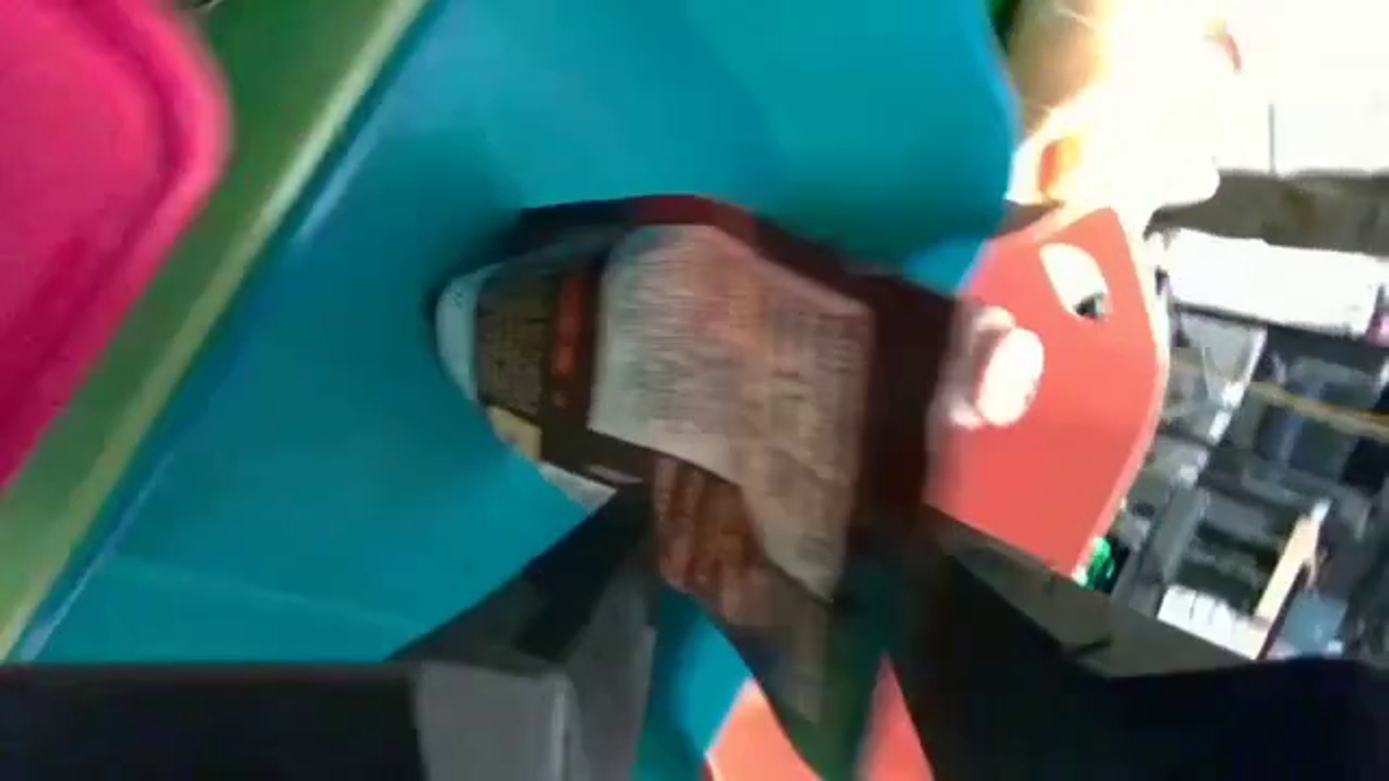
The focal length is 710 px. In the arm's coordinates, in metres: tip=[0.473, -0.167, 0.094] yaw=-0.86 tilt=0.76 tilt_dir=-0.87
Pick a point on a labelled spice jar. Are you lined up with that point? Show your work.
Labelled spice jar: pixel (717, 415)
Spot straight below the gripper: (729, 493)
Gap right in the picture ≈ -0.004 m
Gap up in the picture ≈ 0.015 m
Picture right, in the arm's axes = (cos(yaw), sin(yaw)) = (cos(-0.86), sin(-0.86)) = (0.652, -0.758)
Picture up, in the arm's axes = (-sin(yaw), cos(yaw)) = (0.758, 0.652)
Move = gap right × picture right + gap up × picture up = -0.004 × (0.652, -0.758) + 0.015 × (0.758, 0.652) = (0.009, 0.013) m
Goal = tip + move = (0.473, -0.167) + (0.009, 0.013) = (0.482, -0.154) m
Length of the move = √(0.009² + 0.013²) = 0.016 m
Lined up (within 0.02 m)? 0.016 < 0.02, so yes
